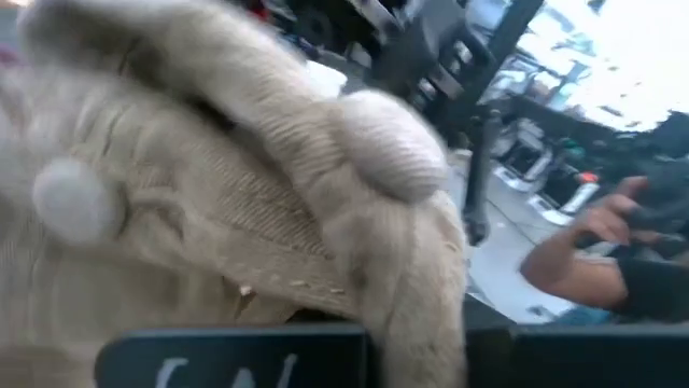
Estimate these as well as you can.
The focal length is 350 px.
Looking through the camera, the point at 285,201 is about 7.3 cm away.
Relative to the camera, the point at 102,104 sits at a depth of 7.7 cm.
In this image, the depth of the point at 261,178 is roughly 7.4 cm.
Straight-line distance, the point at 242,160 to the point at 382,157: 3.2 cm.
Taking depth into account, the point at 261,178 and the point at 102,104 are 4.0 cm apart.
The z-distance from the camera to the point at 280,143 is 6.6 cm.
